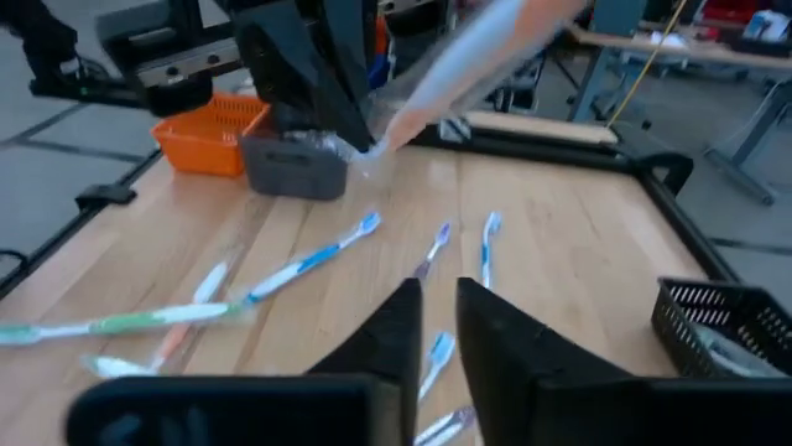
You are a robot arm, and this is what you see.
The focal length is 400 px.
what's the side-to-side gap from the fingers to the blue-and-white toothbrush at x=303, y=265
Give it in mm. No need to be exact.
110 to the left

How far must you still advance to be level with the blue-and-white toothbrush at x=303, y=265 (mm)? No need to be exact.
277

